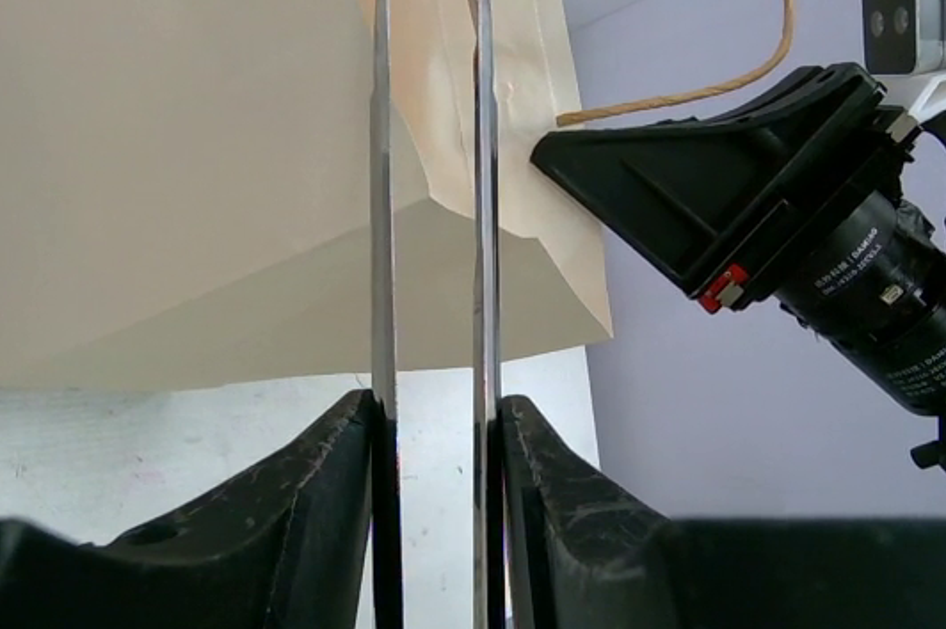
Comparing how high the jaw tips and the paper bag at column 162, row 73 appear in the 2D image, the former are lower.
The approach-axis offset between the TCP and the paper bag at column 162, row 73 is 13.3 centimetres.
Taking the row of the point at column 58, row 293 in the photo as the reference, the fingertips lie below it.
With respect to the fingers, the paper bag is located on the left.
